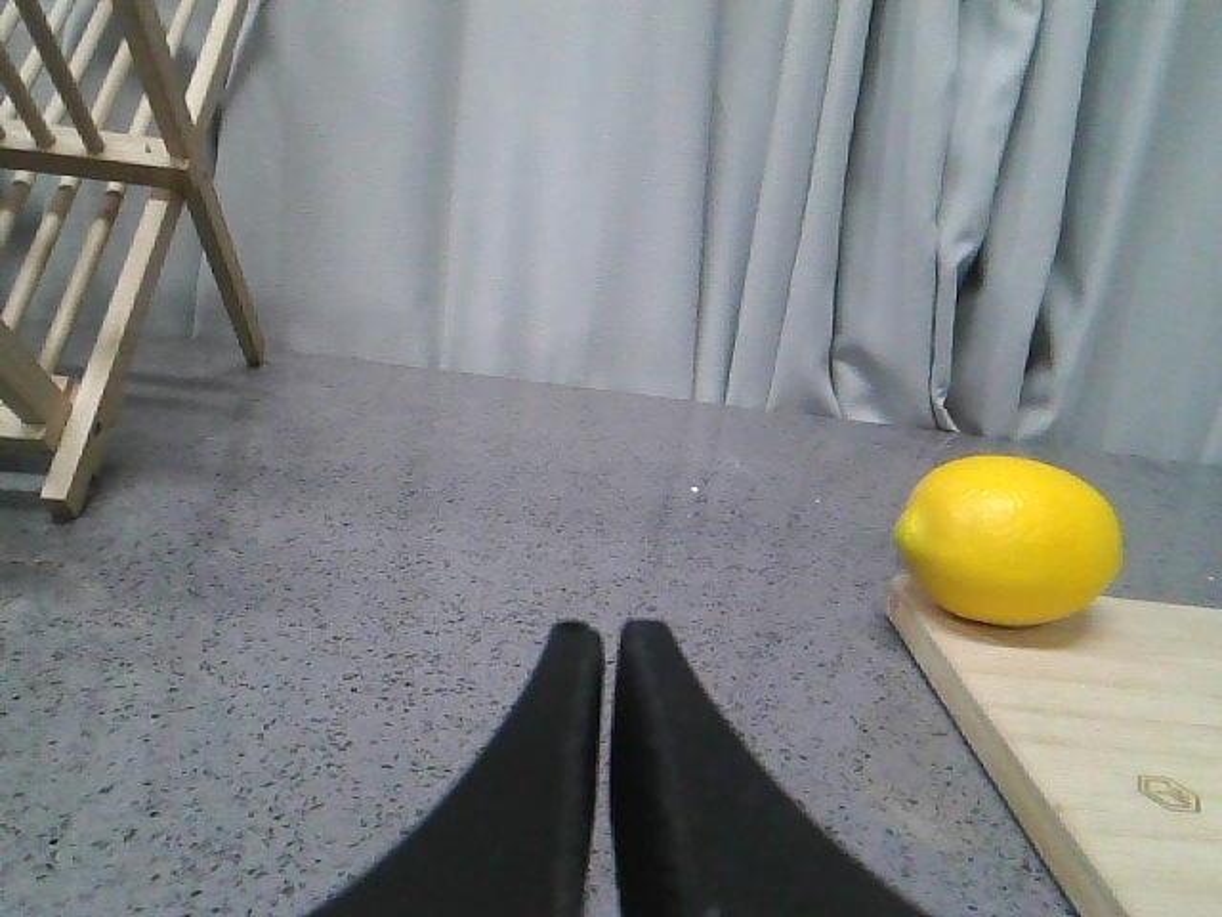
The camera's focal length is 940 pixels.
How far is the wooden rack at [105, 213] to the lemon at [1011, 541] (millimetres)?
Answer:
~451 millimetres
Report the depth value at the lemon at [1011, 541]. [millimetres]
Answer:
~342 millimetres
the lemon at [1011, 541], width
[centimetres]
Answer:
~8.3 centimetres
